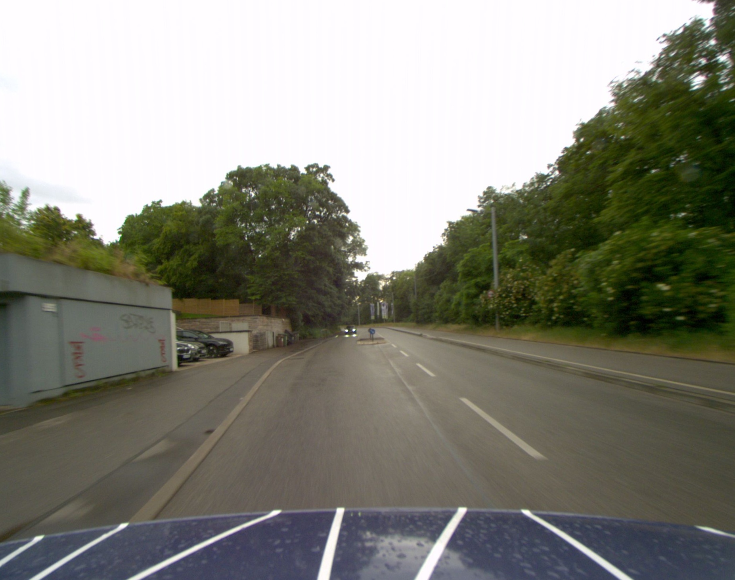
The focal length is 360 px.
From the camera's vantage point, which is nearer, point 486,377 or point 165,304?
point 486,377

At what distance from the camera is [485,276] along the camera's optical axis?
1127 inches

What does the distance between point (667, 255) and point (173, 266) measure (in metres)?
36.3

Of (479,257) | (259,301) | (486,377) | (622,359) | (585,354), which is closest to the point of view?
(486,377)

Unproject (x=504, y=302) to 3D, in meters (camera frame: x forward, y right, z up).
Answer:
(24.32, 8.76, -0.94)

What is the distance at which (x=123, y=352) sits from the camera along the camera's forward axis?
31.3 ft

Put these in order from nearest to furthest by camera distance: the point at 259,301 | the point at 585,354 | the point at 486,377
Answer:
the point at 486,377
the point at 585,354
the point at 259,301

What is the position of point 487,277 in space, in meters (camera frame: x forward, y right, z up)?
(29.05, 9.12, 0.81)

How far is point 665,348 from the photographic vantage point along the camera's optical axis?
10672mm

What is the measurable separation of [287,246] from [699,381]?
27926 mm

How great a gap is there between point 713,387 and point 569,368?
322 cm

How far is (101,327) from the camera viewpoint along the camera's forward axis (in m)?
8.82

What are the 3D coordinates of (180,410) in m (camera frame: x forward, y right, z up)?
(6.89, -3.85, -2.46)

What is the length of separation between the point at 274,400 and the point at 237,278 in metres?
34.6

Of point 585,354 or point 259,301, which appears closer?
point 585,354

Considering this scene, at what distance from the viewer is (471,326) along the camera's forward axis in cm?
2922

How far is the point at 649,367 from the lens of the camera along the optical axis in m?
8.22

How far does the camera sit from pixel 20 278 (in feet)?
22.0

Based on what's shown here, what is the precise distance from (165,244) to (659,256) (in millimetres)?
38618

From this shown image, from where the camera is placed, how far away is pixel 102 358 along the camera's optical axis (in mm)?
8705

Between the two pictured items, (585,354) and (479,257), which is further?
(479,257)

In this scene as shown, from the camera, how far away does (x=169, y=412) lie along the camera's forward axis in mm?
6650

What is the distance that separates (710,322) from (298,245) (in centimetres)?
2566
